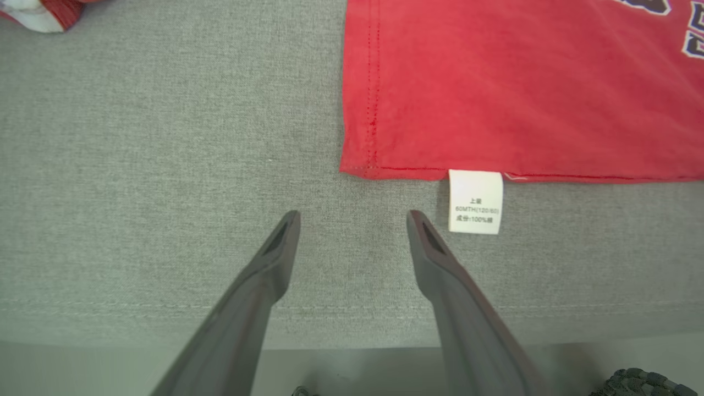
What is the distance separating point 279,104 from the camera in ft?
0.440

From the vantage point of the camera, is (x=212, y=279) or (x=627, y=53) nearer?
(x=212, y=279)

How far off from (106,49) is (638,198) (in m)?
0.302

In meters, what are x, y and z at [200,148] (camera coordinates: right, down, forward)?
(-0.073, -0.020, 0.131)

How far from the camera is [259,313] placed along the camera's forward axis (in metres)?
0.069

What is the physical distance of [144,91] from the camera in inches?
5.22

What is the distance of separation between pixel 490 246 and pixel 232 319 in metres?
0.125

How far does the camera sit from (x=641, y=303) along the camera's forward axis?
0.465ft

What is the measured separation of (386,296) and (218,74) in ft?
0.462

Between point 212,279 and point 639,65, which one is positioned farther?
point 639,65

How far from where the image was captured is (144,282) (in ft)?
0.415

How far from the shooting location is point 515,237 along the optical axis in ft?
0.452

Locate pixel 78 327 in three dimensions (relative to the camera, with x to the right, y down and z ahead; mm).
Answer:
(-132, 67, 123)

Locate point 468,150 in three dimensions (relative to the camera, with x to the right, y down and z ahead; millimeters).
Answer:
(60, -20, 134)

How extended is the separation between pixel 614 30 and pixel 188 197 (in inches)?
10.19

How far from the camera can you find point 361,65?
5.34 inches

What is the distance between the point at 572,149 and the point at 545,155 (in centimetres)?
1.7

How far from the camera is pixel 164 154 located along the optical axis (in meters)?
0.130

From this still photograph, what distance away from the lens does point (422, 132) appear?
0.132 metres

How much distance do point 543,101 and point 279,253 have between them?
0.155m
